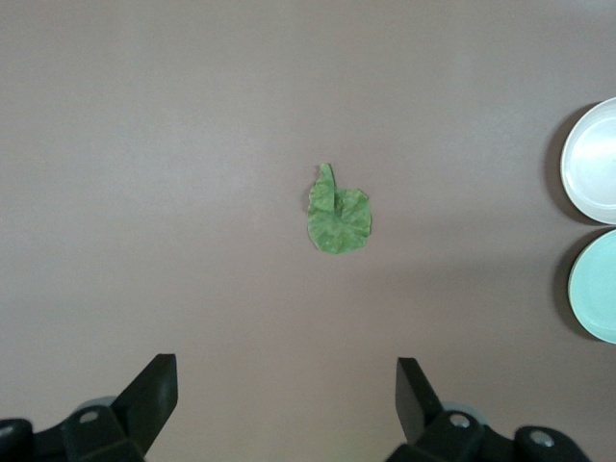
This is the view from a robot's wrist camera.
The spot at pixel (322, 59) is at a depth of 23.2 in.
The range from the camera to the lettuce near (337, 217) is 24.1 in.
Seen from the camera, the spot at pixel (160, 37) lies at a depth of 23.2 in.
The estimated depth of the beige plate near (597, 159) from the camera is 23.1 in.
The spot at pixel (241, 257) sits 24.8 in from the camera.
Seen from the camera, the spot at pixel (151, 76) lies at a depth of 23.5 in.
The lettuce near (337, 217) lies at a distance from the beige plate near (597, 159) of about 16.6 in.
